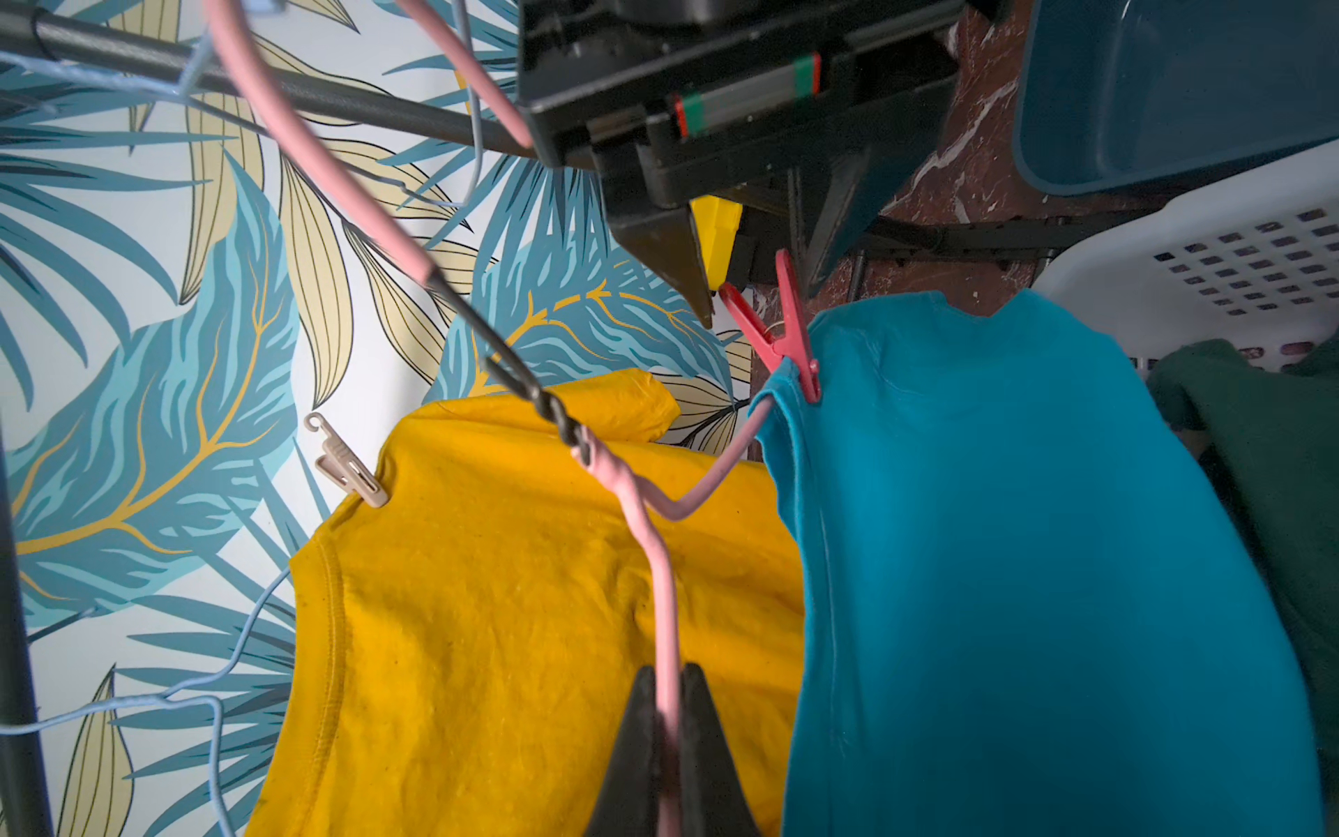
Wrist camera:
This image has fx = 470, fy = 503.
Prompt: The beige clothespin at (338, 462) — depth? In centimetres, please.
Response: 34.5 cm

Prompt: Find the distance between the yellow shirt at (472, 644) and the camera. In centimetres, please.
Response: 31.5 cm

